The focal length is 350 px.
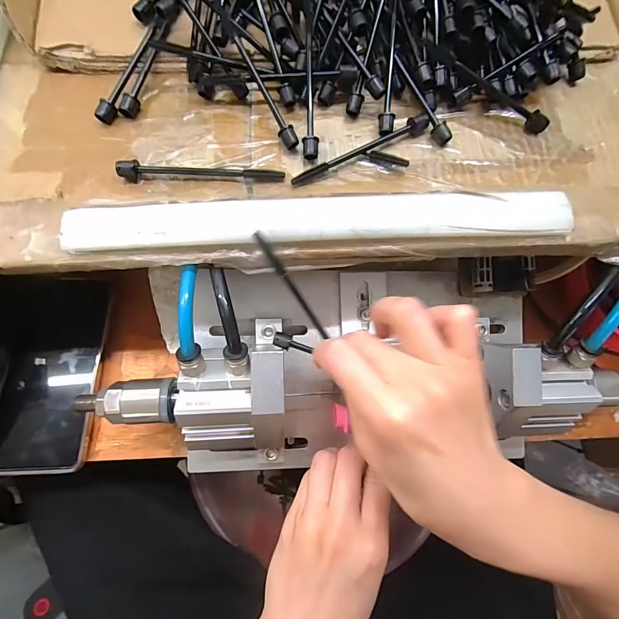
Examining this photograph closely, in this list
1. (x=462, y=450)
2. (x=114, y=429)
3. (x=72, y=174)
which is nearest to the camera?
(x=462, y=450)

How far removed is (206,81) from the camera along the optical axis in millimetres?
229

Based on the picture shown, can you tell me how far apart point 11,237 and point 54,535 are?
0.963 feet

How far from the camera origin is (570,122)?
0.783 feet

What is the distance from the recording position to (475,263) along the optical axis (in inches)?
10.66

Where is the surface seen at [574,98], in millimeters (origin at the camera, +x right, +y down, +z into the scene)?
(188, -149, 245)

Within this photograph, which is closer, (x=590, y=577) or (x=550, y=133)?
(x=590, y=577)

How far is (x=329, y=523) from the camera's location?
20.1 centimetres

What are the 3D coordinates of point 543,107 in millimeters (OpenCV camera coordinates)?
(163, -141, 242)

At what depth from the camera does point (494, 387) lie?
0.786ft

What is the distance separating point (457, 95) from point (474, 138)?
3.0 cm

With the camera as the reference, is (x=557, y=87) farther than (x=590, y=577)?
Yes

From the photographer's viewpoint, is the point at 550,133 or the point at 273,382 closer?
the point at 273,382

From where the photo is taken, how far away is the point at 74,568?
33.0 centimetres

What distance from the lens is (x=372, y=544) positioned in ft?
0.626

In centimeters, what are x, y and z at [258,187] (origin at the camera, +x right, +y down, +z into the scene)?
(-3.2, -7.6, 21.7)

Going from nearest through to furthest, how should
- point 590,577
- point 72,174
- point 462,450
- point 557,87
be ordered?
1. point 462,450
2. point 590,577
3. point 72,174
4. point 557,87

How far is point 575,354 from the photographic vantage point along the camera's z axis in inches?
9.17

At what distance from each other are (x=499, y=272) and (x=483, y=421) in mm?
146

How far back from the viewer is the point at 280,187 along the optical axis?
0.711ft

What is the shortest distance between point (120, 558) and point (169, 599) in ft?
0.229

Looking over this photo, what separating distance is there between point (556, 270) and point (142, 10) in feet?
1.113

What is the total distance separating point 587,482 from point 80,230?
0.798 meters
